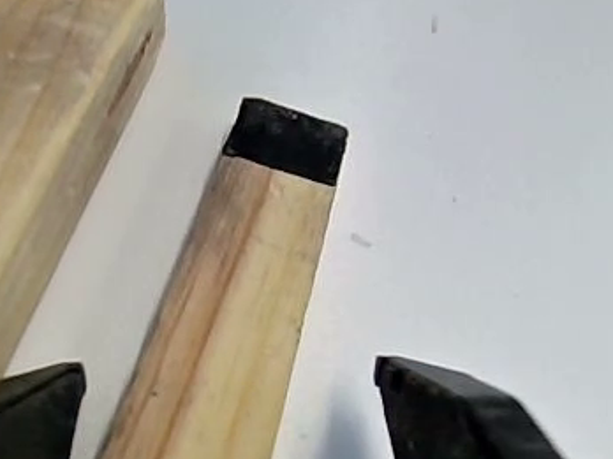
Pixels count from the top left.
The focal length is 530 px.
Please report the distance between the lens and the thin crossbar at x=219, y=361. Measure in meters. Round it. About 0.09 meters.
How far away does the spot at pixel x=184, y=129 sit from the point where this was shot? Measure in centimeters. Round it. Close to 14 centimeters.
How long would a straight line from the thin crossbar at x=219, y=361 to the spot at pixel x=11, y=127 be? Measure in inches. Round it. Straight line: 2 inches.
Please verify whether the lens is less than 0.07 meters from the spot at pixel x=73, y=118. no
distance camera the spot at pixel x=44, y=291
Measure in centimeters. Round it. Close to 11 centimeters.
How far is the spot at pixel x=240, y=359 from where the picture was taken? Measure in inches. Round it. That's 4 inches.
